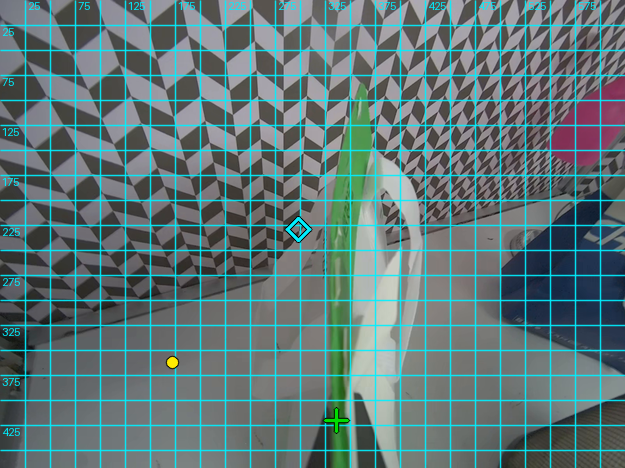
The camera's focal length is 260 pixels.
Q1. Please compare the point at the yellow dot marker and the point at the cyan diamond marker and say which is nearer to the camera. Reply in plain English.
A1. The point at the yellow dot marker is the nearer one.

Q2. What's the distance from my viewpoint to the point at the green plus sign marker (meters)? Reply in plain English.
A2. Close to 0.068 m.

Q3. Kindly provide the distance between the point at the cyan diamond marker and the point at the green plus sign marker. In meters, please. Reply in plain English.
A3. Looks like 0.346 m.

